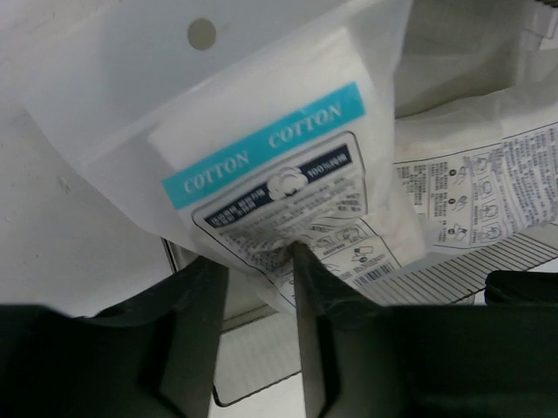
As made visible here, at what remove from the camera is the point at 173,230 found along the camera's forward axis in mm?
111

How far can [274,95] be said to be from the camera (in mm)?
95

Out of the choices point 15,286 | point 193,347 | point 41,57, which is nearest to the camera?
point 193,347

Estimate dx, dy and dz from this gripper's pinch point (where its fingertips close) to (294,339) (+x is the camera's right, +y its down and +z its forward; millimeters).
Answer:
(17, 51, 32)

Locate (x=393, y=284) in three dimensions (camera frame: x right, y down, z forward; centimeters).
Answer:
(7.8, 4.7, 22.1)

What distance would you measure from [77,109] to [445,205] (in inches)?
6.34

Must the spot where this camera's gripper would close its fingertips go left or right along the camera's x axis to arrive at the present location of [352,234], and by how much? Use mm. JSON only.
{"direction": "right", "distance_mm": 39}

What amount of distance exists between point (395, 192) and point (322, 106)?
0.251 feet

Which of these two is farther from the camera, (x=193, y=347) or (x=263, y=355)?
(x=263, y=355)

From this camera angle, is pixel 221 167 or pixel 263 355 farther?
pixel 263 355

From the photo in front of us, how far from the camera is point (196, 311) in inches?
3.64

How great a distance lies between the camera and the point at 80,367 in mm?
44

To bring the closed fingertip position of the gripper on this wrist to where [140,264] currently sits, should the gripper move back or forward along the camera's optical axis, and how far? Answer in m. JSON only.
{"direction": "forward", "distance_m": 0.023}

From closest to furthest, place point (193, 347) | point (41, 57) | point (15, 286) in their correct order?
point (193, 347) → point (41, 57) → point (15, 286)

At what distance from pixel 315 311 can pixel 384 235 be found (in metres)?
0.09

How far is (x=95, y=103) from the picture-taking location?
99 mm

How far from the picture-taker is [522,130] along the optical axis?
16.9 cm

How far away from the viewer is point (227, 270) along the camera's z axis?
14.9cm

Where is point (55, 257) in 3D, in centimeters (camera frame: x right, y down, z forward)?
(-10.1, 2.1, 15.8)

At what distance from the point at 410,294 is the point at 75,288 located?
0.623 ft

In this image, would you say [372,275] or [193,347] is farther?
[372,275]

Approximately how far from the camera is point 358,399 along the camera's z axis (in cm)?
5.2

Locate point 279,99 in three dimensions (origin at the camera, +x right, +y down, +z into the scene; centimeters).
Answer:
(0.2, -3.1, 9.5)

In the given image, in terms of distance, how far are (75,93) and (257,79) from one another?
55mm

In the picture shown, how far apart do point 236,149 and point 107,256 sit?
0.10 meters

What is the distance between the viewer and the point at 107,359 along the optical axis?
5.1cm

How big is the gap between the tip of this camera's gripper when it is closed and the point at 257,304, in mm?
67
